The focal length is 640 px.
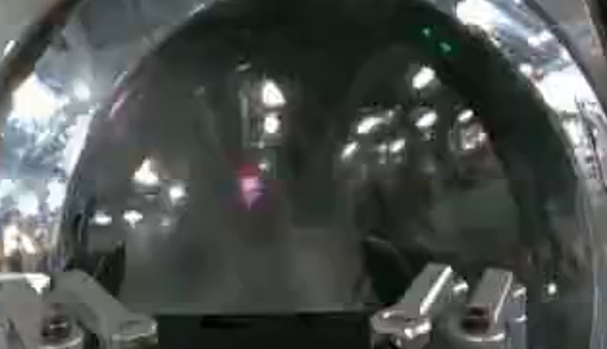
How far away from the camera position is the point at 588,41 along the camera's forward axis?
64.8 cm

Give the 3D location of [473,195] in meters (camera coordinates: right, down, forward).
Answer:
(0.150, 0.017, 0.601)

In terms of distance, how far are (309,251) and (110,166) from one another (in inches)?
7.25

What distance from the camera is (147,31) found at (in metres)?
0.456

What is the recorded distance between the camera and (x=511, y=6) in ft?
1.901

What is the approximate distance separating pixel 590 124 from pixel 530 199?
3.47 inches

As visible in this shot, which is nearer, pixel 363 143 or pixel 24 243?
pixel 24 243

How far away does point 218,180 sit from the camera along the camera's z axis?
0.524 meters

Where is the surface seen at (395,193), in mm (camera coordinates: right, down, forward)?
(80, 16, 584)

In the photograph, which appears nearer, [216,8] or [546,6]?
[216,8]

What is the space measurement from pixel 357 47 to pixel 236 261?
0.688 ft

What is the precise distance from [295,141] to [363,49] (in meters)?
0.100

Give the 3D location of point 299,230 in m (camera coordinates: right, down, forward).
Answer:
(-0.005, 0.046, 0.551)

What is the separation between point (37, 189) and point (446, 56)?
14.21 inches

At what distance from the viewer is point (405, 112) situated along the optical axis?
0.583 meters

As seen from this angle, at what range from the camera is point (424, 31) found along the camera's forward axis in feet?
1.840

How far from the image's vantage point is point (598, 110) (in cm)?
61.5

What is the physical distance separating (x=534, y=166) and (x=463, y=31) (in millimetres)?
139

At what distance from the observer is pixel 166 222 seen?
50.6cm

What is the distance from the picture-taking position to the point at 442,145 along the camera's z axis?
1.949 feet

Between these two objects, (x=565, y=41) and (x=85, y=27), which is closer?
(x=85, y=27)
